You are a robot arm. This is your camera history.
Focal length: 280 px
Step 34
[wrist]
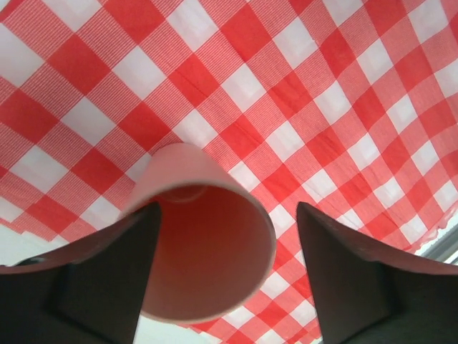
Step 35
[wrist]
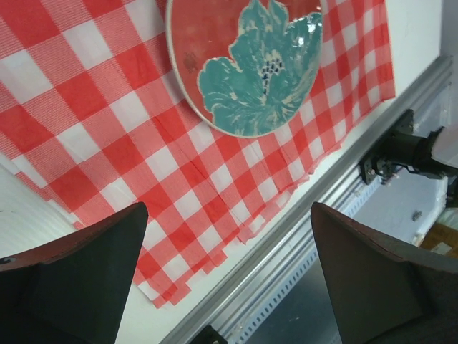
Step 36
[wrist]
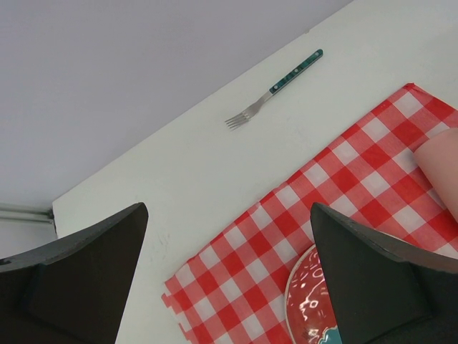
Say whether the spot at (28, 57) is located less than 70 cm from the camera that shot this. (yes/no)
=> Yes.
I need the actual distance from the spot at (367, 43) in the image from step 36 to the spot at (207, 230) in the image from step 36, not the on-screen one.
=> Around 43.1 cm, point to point.
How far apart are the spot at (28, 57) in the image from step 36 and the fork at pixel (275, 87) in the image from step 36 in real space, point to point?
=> Straight line: 38.0 cm.
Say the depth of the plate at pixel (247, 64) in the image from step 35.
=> 31.9 cm, roughly.
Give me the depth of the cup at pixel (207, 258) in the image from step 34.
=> Maybe 19.0 cm.
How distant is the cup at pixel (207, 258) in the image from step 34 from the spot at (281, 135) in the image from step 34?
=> About 13.3 cm.
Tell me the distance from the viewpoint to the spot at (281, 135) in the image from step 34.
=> About 25.9 cm.
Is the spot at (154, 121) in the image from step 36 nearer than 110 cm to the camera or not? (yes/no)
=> Yes.
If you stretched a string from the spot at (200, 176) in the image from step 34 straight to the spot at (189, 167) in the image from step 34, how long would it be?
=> Just about 2.0 cm.
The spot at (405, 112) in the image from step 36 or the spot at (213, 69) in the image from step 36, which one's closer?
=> It looks like the spot at (405, 112) in the image from step 36 is nearer.
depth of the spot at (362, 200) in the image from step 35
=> 61.3 cm from the camera.
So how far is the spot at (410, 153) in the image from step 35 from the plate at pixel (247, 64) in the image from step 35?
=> I'd say 40.8 cm.
